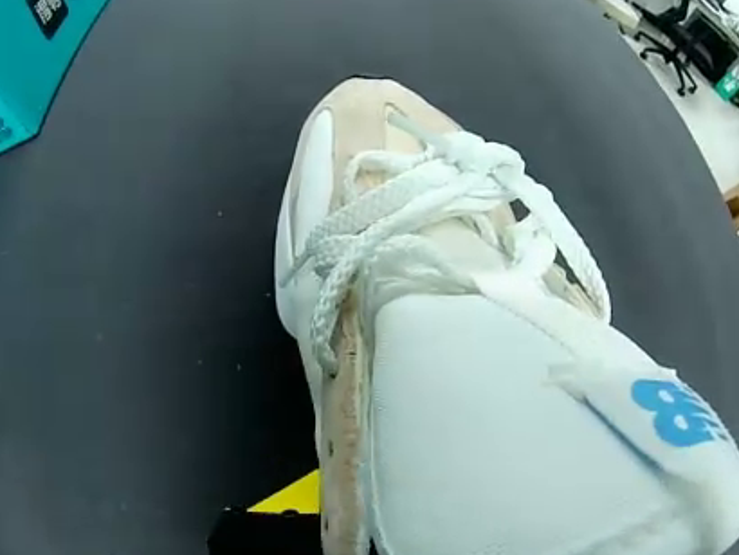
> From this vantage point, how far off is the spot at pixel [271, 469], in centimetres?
Depth: 14.8 centimetres.
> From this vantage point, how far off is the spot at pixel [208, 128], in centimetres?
Depth: 20.7 centimetres.
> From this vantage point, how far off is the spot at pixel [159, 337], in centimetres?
Depth: 16.1 centimetres.
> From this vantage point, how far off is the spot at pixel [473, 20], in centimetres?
Depth: 29.4 centimetres.
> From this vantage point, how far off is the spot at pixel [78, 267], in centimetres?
Depth: 16.7 centimetres.
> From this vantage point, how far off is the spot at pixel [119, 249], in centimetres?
Depth: 17.3 centimetres.
